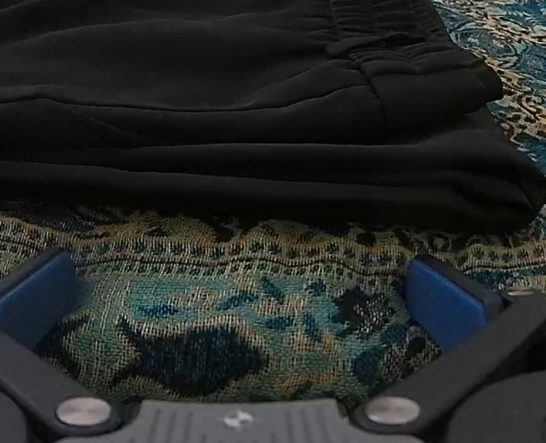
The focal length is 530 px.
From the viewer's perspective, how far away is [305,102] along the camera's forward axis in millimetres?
184

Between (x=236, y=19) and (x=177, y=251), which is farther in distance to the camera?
(x=236, y=19)

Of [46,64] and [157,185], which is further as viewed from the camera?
[46,64]

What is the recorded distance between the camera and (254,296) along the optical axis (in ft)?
0.472

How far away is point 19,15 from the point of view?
246mm

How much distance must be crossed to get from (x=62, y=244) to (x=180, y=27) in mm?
132

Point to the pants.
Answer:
(141, 92)

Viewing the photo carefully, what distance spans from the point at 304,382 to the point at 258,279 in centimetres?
3.2

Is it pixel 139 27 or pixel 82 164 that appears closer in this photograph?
pixel 82 164

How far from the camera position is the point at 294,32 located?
9.39 inches

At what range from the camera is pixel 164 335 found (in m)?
0.133

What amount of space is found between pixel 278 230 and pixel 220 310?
35 millimetres

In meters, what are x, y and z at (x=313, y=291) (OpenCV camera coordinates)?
(0.011, 0.020, 0.147)

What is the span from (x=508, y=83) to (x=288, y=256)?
0.186 meters

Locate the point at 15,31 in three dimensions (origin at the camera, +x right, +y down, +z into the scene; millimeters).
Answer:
(-138, -97, 245)

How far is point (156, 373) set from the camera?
0.129 meters

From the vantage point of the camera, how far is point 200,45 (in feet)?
0.753

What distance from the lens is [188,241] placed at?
0.158 meters
